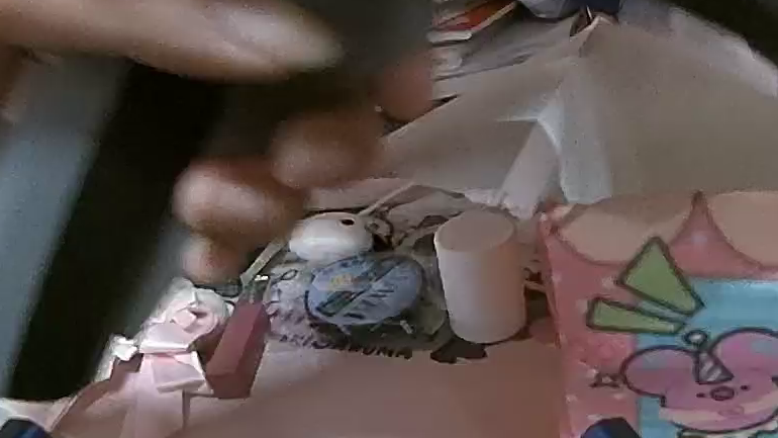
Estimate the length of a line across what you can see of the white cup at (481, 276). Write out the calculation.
Actual span ≈ 3.9 cm
Opposite edges: (443, 283), (523, 269)
Span in pixels = √((523 − 443)² + (283 − 269)²) = 81 px
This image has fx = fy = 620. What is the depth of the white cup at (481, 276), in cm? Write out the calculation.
Distance = focal length × actual span ÷ span in pixels = 620 × 3.9 ÷ 81 = 29.9 cm
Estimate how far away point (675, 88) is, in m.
0.21
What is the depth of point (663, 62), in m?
0.21
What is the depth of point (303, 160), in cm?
10.2
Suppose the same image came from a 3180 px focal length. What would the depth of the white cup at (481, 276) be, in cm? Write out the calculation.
Distance = focal length × actual span ÷ span in pixels = 3180 × 3.9 ÷ 81 = 153.1 cm
